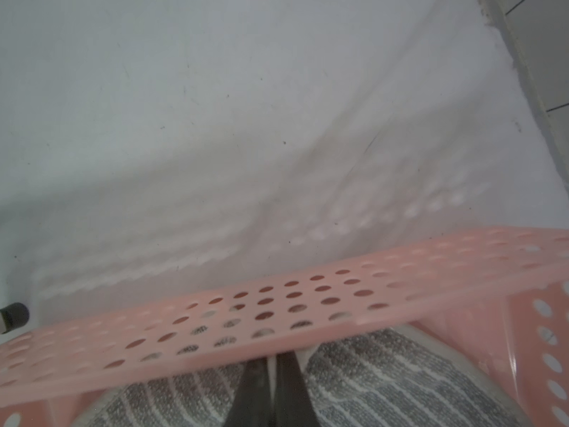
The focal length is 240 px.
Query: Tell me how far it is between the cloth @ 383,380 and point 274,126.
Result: ~15.5 centimeters
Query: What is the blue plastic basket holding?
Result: The basket is pink, not blue; it holds striped grey fabric.
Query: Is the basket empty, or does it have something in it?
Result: It has something in it
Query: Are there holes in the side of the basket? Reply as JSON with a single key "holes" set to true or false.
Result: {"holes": true}
